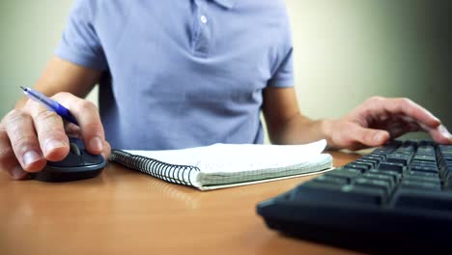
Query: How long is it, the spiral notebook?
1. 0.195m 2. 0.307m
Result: 1
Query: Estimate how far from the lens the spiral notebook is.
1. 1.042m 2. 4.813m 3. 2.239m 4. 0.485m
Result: 4
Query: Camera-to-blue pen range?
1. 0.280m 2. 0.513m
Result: 2
